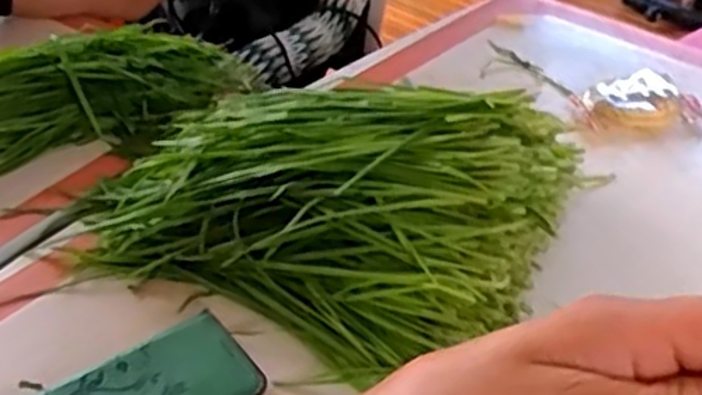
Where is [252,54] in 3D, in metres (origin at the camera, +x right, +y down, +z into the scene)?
(-0.116, -0.167, 1.013)

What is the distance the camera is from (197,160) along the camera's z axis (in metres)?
0.627

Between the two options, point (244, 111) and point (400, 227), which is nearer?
point (400, 227)

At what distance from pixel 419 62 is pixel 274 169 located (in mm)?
317

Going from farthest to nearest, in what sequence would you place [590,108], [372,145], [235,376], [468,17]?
1. [468,17]
2. [590,108]
3. [372,145]
4. [235,376]

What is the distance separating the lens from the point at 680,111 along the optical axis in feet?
2.484

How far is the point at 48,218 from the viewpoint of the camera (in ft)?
2.200

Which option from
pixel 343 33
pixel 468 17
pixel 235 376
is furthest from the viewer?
pixel 343 33

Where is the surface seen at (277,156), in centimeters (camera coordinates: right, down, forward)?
(-5.1, -2.8, 59.9)

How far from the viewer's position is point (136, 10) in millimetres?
996

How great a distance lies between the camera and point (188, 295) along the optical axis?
1.975ft

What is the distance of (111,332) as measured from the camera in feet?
1.887

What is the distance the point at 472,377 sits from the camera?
0.809ft

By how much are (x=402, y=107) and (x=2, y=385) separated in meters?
0.316

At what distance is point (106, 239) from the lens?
2.076 feet

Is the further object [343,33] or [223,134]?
[343,33]

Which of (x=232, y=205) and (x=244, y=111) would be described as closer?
(x=232, y=205)

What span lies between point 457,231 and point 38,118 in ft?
1.268

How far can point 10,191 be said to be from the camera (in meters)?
0.687

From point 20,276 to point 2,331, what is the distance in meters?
0.052

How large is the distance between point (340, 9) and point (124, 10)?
1.007ft

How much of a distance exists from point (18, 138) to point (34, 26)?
0.830 ft

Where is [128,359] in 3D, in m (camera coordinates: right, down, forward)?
(-0.140, 0.102, 0.538)
